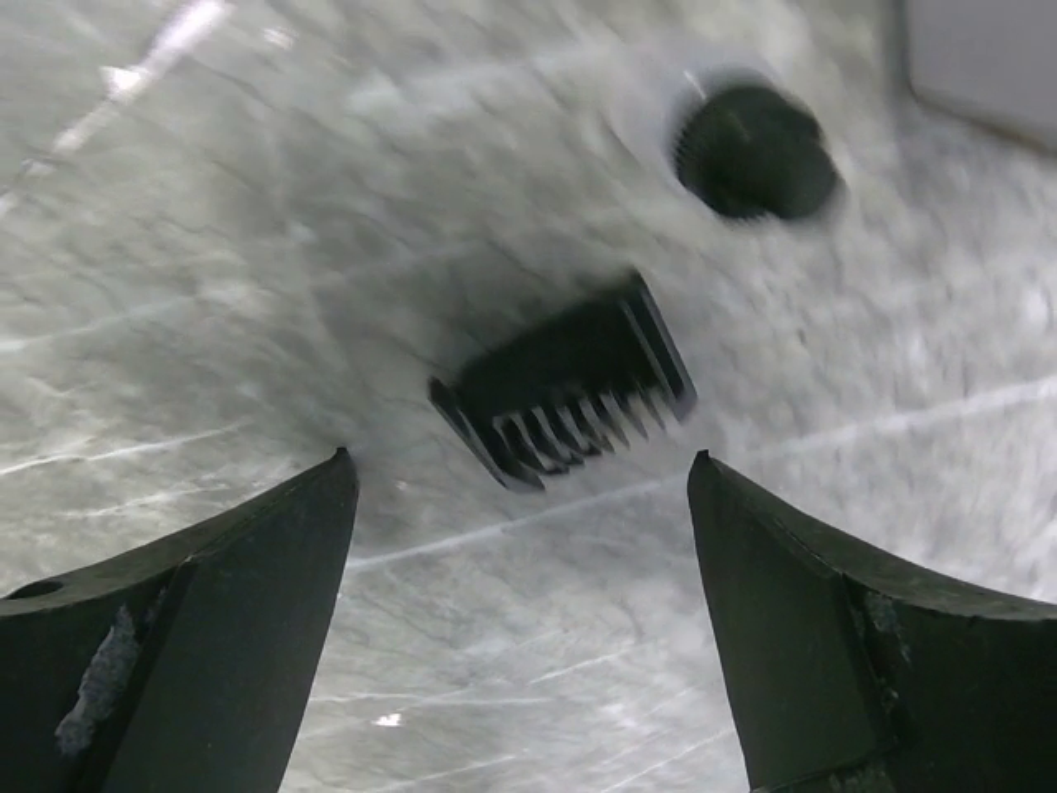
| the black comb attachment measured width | 50 mm. |
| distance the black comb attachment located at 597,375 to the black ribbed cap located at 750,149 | 68 mm. |
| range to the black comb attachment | 137 mm. |
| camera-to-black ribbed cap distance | 75 mm. |
